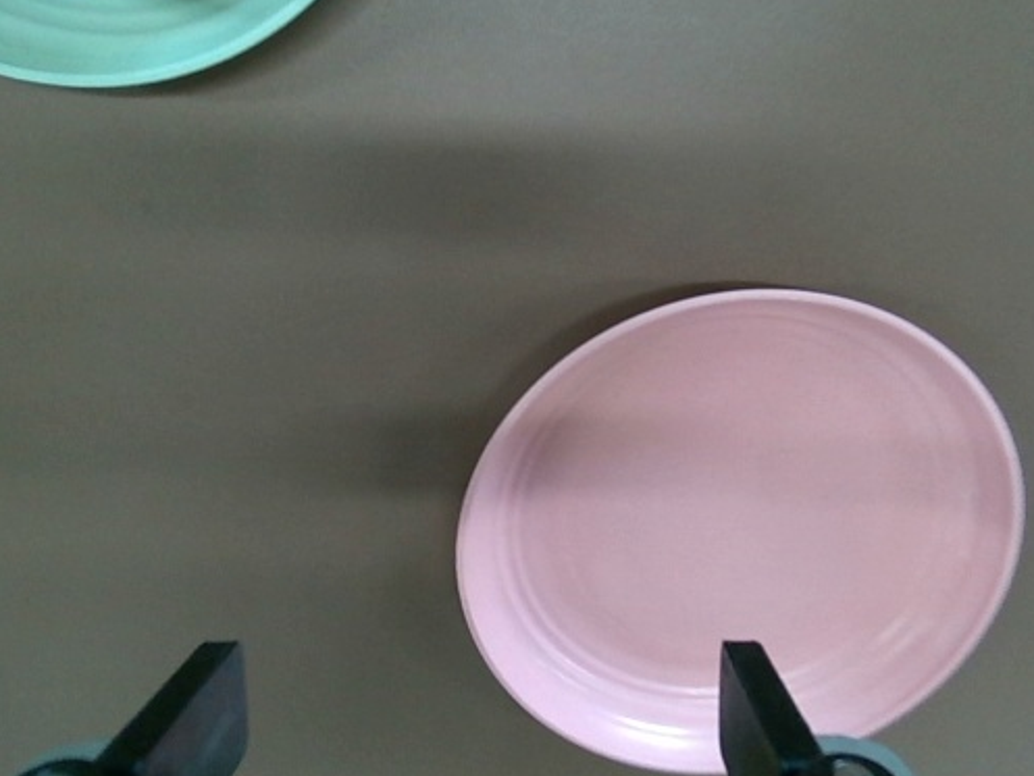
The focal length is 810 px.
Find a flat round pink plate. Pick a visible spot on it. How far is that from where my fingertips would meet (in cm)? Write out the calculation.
Where the fingertips would meet: pixel (484, 659), depth ≈ 16.4 cm
Flat round pink plate: pixel (739, 523), depth ≈ 30.5 cm
Ahead = object depth − fingertip depth = 30.5 − 16.4 = 14.1 cm
Right of the fingertips ≈ 8.8 cm
Down from the fingertips ≈ 0.2 cm
Total distance = √(ahead² + right² + down²) = √(14.1² + 8.8² + 0.2²) = 16.6 cm
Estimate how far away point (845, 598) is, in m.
0.316
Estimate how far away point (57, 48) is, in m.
0.226
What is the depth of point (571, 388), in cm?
27.5
